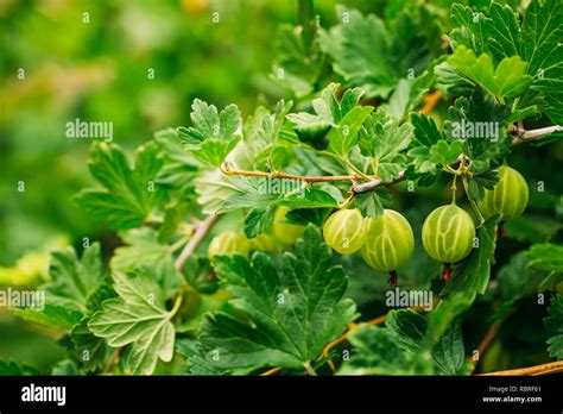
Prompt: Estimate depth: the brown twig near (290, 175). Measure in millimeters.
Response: ~377 mm.

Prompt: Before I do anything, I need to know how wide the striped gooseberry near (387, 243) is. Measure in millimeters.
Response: ~15 mm.

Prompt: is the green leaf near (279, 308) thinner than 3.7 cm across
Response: Nope.

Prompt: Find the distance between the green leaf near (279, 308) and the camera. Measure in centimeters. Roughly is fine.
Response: ~39 cm.

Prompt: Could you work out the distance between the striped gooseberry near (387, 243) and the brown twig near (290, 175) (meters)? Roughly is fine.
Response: ~0.04 m.

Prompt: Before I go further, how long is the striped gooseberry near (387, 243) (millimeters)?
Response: ~23 mm.

